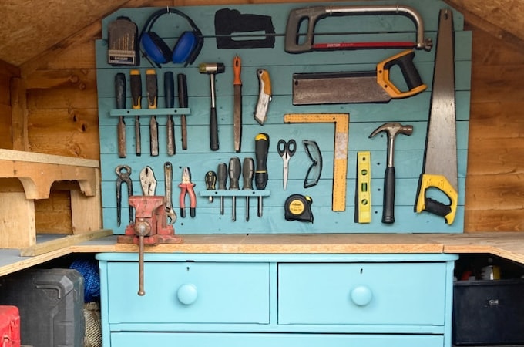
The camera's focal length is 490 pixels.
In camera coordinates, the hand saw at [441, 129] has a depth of 1.55 meters.
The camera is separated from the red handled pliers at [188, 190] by 1.58 meters.
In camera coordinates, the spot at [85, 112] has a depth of 1.64 meters.
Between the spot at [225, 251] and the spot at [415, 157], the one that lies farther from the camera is the spot at [415, 157].
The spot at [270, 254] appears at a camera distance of 1.32 meters.
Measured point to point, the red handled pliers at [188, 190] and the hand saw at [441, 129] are 0.83 meters apart.
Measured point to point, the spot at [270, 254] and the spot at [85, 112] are 0.81 meters apart.
